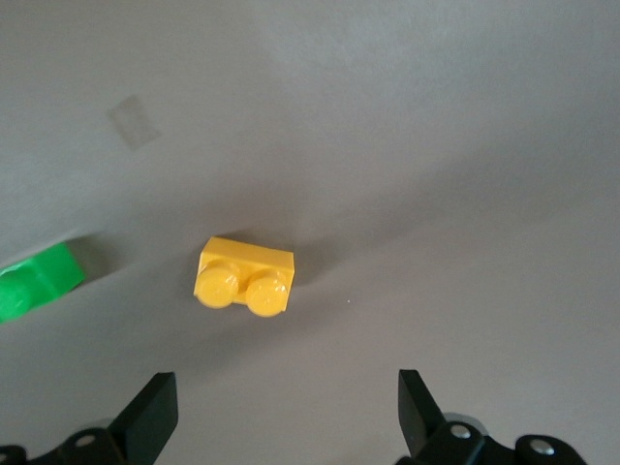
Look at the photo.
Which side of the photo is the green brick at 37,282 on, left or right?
left
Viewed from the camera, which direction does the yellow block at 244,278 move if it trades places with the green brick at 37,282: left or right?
left
